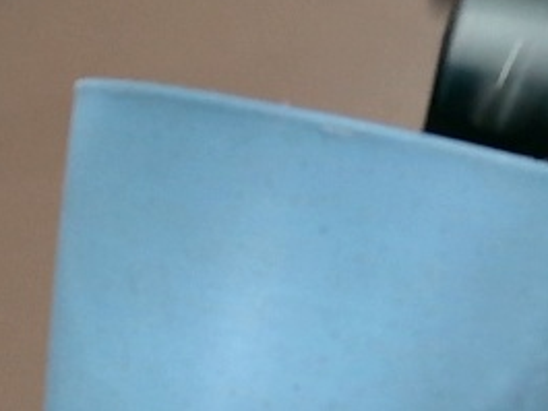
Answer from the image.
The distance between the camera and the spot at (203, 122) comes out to 10cm.
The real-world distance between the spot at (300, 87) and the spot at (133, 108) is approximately 56cm.
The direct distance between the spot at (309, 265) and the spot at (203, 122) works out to 2cm.
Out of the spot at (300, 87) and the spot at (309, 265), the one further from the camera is the spot at (300, 87).
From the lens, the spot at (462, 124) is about 18cm away.
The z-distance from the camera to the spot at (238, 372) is 10cm.
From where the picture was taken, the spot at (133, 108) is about 10cm away.
